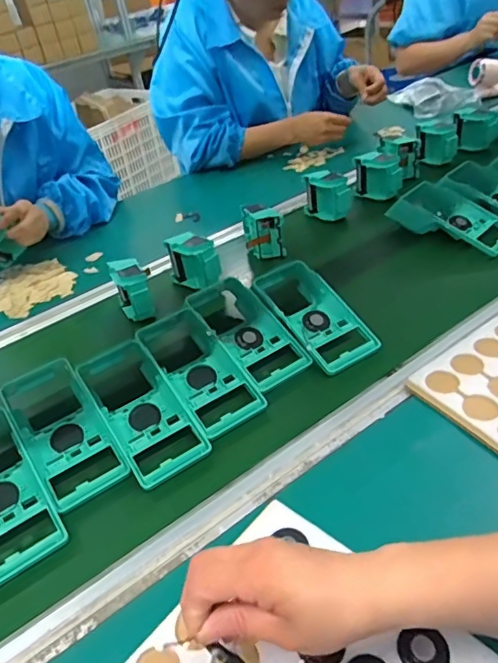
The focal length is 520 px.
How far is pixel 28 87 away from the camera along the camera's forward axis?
3.058 ft

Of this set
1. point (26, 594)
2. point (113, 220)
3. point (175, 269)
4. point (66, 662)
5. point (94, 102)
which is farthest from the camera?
point (94, 102)

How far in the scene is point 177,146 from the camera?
119.4cm

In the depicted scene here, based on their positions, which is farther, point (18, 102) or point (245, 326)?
point (18, 102)

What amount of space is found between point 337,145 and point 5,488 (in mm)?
1007

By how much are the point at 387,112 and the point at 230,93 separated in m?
0.458

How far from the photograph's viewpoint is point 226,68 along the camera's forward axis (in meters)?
1.122

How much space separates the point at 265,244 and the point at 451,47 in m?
1.216

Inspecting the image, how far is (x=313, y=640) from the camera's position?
0.298 meters

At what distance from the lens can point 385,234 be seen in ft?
2.843

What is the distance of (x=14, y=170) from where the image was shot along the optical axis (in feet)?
3.052

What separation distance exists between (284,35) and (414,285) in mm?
722

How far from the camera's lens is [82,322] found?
0.928 meters

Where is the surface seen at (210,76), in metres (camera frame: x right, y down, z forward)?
(-0.083, -0.547, 1.125)

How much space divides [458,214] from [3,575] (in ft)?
2.518

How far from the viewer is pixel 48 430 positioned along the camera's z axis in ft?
1.892

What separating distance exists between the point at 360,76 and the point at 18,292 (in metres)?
0.857

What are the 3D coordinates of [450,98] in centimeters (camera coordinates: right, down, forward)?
(48.8, -56.6, 126.9)

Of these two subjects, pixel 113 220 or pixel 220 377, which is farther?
pixel 113 220

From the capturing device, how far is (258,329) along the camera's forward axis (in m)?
0.681

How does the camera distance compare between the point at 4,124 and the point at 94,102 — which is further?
the point at 94,102

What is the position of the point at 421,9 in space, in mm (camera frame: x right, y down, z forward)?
(532, -993, 1613)

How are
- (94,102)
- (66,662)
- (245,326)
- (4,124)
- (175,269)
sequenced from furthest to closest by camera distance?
(94,102), (4,124), (175,269), (245,326), (66,662)
